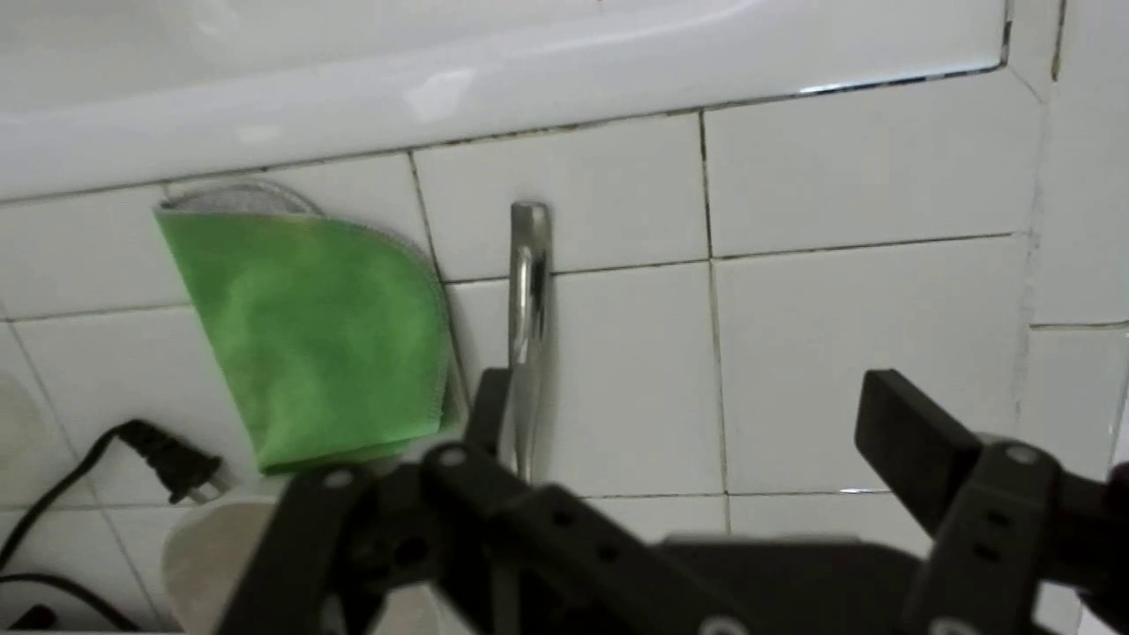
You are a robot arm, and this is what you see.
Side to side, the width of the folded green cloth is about 10.4 cm.
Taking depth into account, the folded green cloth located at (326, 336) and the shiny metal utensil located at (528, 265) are 8.9 cm apart.
